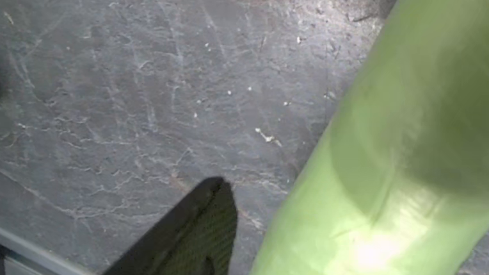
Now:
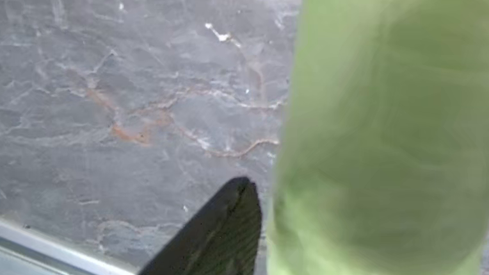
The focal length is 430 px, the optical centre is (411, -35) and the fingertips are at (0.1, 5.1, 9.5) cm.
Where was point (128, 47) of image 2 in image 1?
[200, 146]
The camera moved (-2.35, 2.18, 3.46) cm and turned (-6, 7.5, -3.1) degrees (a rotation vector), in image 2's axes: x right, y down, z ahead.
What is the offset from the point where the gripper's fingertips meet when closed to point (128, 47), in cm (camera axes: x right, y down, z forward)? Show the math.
In image 1: (200, 146)
Lens distortion: small, but non-square pixels can throw off triangulation
Estimated depth ≈ 13.7 cm
Right of the camera ≈ -9.0 cm
Down from the camera ≈ 2.4 cm
From the fingertips = (right, down, depth) - fingertips = (-9.0, 2.4, 13.7) - (0.1, 5.1, 9.5) = (-9.1, -2.7, 4.2) cm
If I closed now, would that point be between the fingertips? no
